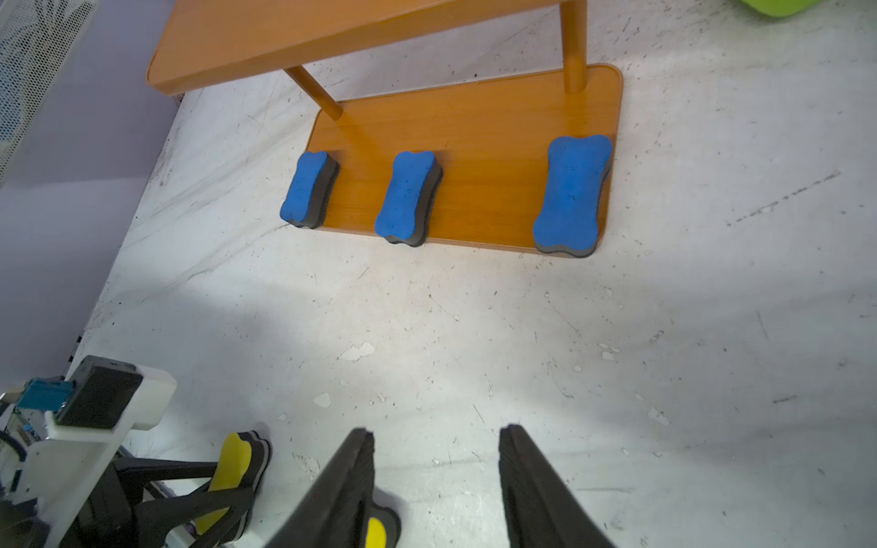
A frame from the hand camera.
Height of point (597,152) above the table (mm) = 31
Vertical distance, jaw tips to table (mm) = 121
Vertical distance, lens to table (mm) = 218
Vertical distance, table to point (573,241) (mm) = 30
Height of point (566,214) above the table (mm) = 31
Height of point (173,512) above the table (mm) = 72
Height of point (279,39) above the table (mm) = 145
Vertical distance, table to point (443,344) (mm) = 0
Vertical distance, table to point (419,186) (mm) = 31
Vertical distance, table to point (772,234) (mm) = 0
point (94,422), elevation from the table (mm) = 121
